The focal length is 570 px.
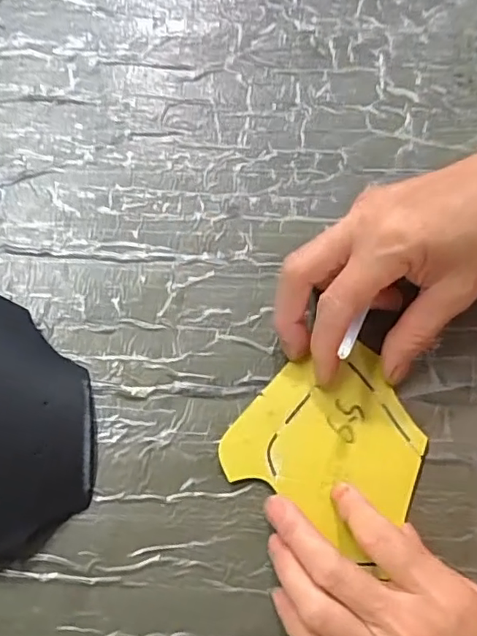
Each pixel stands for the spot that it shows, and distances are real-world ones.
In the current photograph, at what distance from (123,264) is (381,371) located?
0.521 ft

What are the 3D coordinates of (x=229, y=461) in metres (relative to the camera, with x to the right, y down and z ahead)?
(-0.005, 0.078, 0.298)

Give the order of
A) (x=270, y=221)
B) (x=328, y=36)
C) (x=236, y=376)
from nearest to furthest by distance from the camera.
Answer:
(x=236, y=376) < (x=270, y=221) < (x=328, y=36)

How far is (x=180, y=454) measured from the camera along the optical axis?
30.3 centimetres

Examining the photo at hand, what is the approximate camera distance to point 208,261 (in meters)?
0.344

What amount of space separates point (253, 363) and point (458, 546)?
0.476ft

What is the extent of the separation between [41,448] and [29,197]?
15.6cm

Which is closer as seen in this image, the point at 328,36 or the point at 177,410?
the point at 177,410

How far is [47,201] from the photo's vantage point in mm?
350

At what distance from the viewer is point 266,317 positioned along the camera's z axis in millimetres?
333

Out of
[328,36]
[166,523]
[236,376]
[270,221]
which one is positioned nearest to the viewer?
[166,523]

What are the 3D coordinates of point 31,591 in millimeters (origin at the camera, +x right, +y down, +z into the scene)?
(-109, 144, 271)

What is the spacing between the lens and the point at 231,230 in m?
0.351

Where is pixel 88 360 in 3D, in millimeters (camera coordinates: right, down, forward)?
(-86, 25, 319)

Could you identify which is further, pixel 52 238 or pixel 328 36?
pixel 328 36

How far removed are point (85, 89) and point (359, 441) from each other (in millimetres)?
272

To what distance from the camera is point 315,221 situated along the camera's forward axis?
355mm

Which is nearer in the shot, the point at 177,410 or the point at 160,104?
the point at 177,410

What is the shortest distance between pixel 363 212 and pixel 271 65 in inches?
5.85

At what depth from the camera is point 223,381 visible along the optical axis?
0.320 m

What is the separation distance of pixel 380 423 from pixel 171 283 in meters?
0.142

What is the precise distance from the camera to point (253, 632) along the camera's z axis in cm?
27.3

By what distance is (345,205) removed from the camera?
1.169 ft
